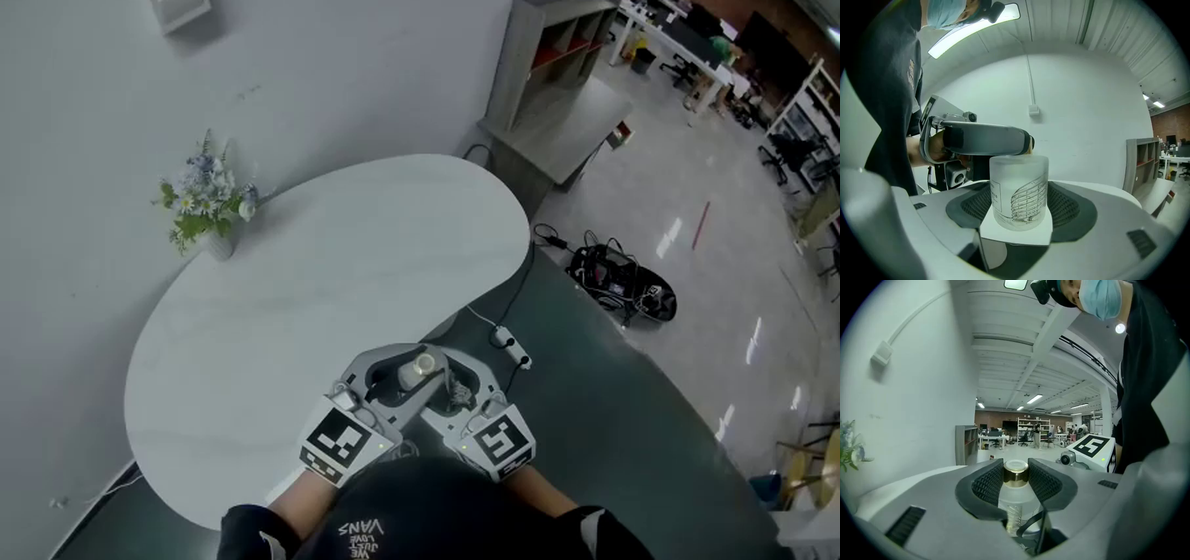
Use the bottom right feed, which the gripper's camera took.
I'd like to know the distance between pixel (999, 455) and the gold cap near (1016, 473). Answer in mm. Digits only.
3753
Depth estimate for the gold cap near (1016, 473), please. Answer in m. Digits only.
0.095
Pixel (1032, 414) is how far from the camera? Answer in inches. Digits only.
207.9
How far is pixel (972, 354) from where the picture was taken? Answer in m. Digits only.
1.221
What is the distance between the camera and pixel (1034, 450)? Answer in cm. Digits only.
429.1
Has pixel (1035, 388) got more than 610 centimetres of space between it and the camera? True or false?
False
